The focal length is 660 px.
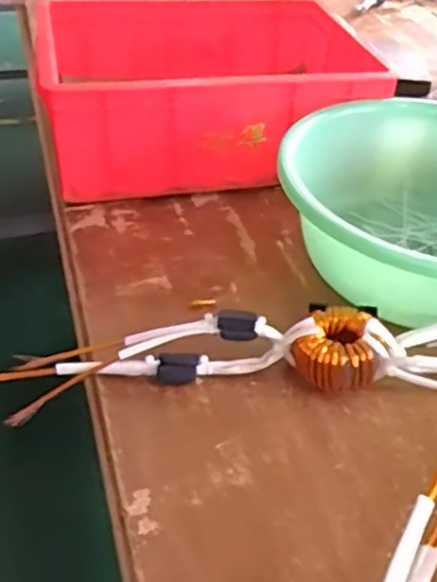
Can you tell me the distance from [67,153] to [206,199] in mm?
165

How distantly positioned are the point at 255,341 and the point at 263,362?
18 mm

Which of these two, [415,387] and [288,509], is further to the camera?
[415,387]

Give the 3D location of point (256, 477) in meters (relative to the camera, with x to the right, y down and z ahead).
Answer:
(0.029, 0.134, 0.501)

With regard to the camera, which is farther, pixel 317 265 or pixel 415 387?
pixel 317 265

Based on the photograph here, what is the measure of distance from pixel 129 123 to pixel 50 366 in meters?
0.267

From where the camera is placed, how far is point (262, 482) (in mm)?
499

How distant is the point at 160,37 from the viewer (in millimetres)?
903

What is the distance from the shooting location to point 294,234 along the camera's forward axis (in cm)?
71.9

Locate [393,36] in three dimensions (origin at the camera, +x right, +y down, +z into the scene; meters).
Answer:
(0.329, -0.478, 1.173)

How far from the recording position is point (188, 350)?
559 millimetres

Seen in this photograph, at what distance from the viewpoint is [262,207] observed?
75.6 cm

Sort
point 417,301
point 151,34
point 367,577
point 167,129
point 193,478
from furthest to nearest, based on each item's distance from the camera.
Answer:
point 151,34
point 167,129
point 417,301
point 193,478
point 367,577

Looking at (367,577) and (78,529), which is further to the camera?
(78,529)

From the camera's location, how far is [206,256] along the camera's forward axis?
2.254ft

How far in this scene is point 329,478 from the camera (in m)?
0.504

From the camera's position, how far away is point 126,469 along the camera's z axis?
499 millimetres

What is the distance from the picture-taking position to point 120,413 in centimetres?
53.4

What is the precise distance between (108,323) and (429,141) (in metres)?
0.406

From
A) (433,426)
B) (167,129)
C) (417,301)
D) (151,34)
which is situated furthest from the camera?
(151,34)

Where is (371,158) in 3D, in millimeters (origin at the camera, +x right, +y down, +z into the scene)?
(174, -151, 728)

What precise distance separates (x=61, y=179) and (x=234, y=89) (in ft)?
0.677

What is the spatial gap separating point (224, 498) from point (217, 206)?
0.366 m
